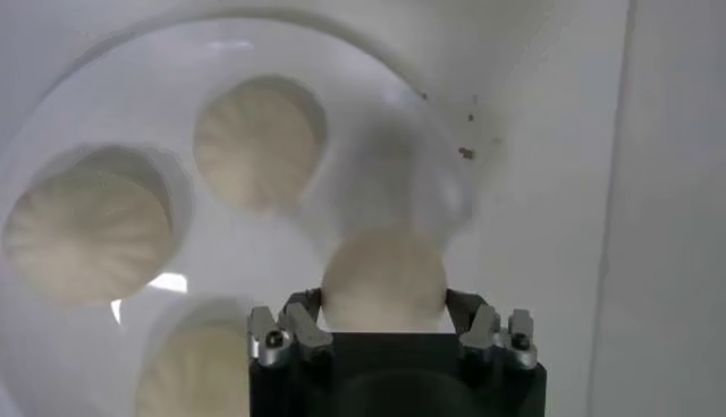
**Question:** Going by depth from the camera, is the surface at (269, 144) the nearer one relative to the surface at (660, 125)? Yes or no?
**Answer:** Yes.

**Question:** Estimate the camera's range to the surface at (33, 33). (Unit: metres) No need to be exact. Answer in a sentence.
**Answer:** From where the picture was taken, the surface at (33, 33) is about 0.23 meters away.

**Question:** nearer the camera? the surface at (615, 102) or the surface at (303, 112)
Answer in a sentence.
**Answer:** Looking at the surface at (615, 102) and the surface at (303, 112), the camera sits closer to the surface at (303, 112).

**Question:** What is the distance between the camera and the surface at (682, 260)? (Unit: metres) No need to be exact. Answer in a sentence.
**Answer:** From where the picture was taken, the surface at (682, 260) is about 0.37 meters away.

